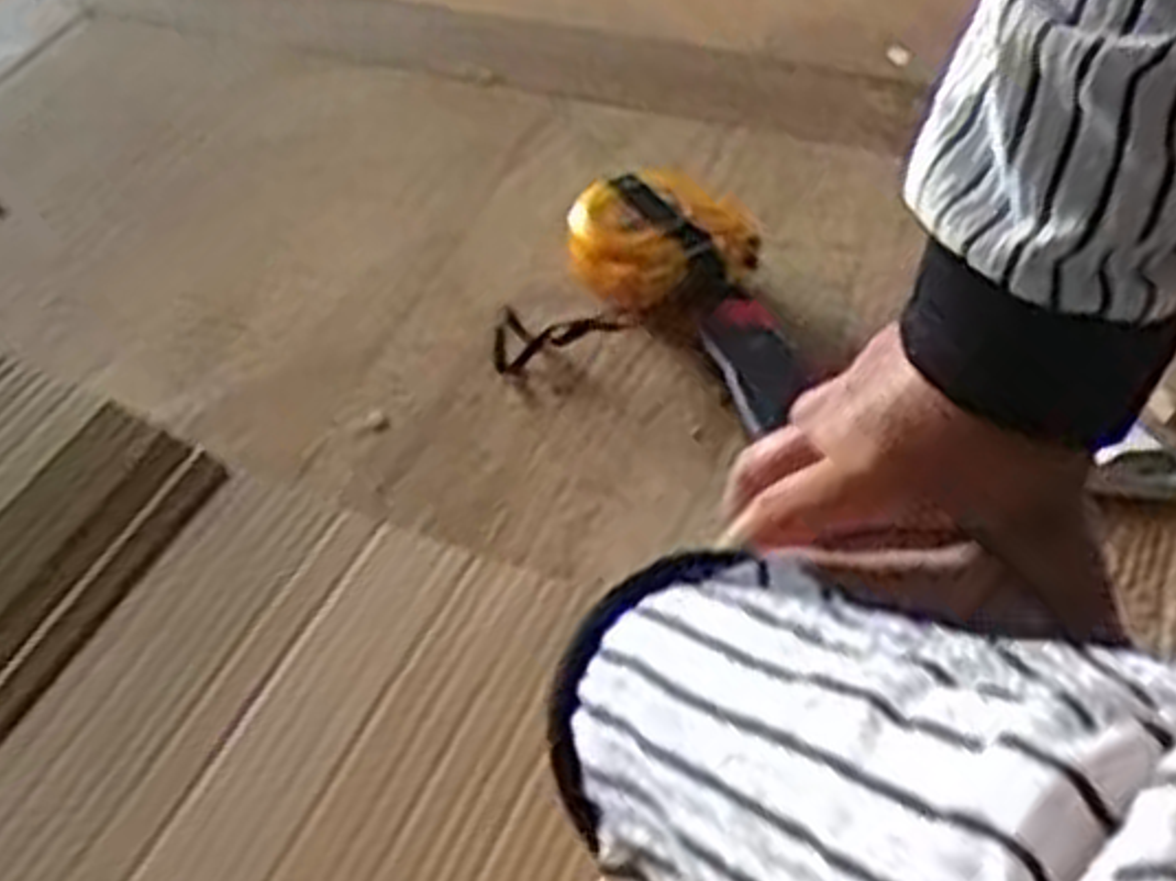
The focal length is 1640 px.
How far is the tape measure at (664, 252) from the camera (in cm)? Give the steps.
Edges: (566, 243), (762, 243)
Actual span ~ 10.0 cm
Span in the image = 762 - 566 = 196 px
Depth = focal length * actual span / span in the image = 1640 * 10.0 / 196 = 83.7 cm
